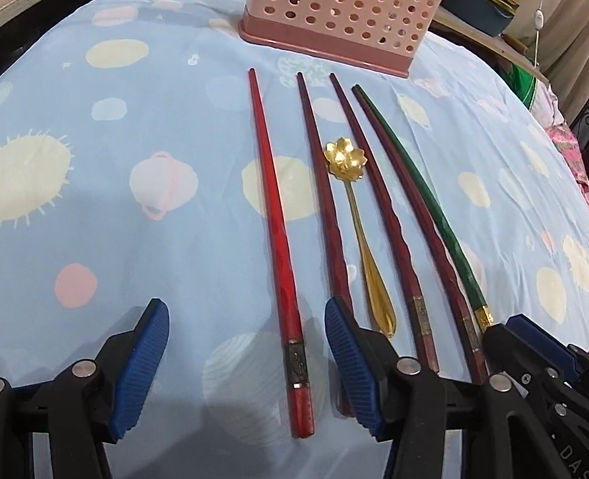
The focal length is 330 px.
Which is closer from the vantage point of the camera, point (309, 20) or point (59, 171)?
point (59, 171)

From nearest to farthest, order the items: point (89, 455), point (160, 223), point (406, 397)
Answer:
point (89, 455) → point (406, 397) → point (160, 223)

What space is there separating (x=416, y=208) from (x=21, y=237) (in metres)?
0.217

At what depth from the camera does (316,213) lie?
171 millimetres

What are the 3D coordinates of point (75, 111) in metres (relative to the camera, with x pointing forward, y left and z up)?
(0.162, 0.135, 0.079)

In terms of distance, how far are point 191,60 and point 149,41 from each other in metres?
0.048

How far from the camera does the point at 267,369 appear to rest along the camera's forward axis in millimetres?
122

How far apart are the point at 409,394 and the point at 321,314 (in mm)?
71

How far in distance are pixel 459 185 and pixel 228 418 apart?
217mm

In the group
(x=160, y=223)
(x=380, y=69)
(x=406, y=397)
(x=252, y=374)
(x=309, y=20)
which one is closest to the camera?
(x=406, y=397)

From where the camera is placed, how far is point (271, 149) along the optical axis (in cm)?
18.7

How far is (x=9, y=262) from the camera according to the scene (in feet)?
0.349

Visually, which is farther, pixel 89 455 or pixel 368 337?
pixel 368 337

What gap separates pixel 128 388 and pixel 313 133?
0.178 m

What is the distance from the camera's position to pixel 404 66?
0.306 m

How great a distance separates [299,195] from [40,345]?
0.470 feet

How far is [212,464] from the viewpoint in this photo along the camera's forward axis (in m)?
0.096

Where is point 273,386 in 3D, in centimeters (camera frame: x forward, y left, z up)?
(11.9, 0.7, -5.7)

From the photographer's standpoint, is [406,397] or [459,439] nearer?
[406,397]

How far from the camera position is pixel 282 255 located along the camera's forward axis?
5.90 inches

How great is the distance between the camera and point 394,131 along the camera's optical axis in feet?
0.778

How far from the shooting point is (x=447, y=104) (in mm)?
299

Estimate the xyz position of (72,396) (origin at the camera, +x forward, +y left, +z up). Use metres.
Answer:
(0.058, 0.050, -0.038)
